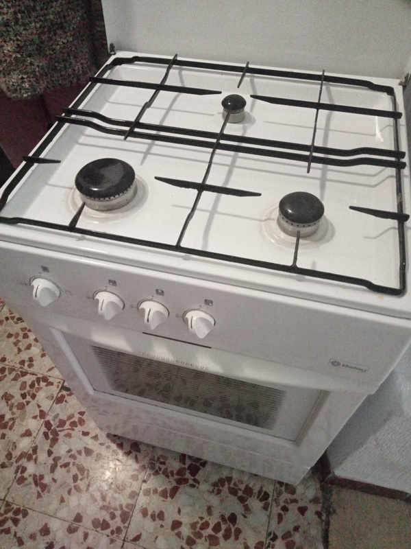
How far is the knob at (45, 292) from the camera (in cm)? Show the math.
Endpoints: (32, 292), (60, 292)
Real span ≈ 3.6 cm
Span in pixels = 60 - 32 = 28 px
Focal length ≈ 440 px
Distance from the camera = focal length · real span / span in pixels = 440 · 3.6 / 28 = 56.6 cm
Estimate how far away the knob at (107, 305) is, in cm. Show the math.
Endpoints: (97, 305), (124, 305)
Real span ≈ 3.4 cm
Span in pixels = 124 - 97 = 27 px
Distance from the camera = focal length · real span / span in pixels = 440 · 3.4 / 27 = 55.4 cm
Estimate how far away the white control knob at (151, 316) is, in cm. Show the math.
Endpoints: (144, 300), (161, 324)
Real span ≈ 3.6 cm
Span in pixels = √((161 - 144)² + (324 - 300)²) = 29 px
Distance from the camera = focal length · real span / span in pixels = 440 · 3.6 / 29 = 54.6 cm
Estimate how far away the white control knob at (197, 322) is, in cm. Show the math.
Endpoints: (184, 314), (211, 331)
Real span ≈ 3.9 cm
Span in pixels = √((211 - 184)² + (331 - 314)²) = 32 px
Distance from the camera = focal length · real span / span in pixels = 440 · 3.9 / 32 = 53.6 cm
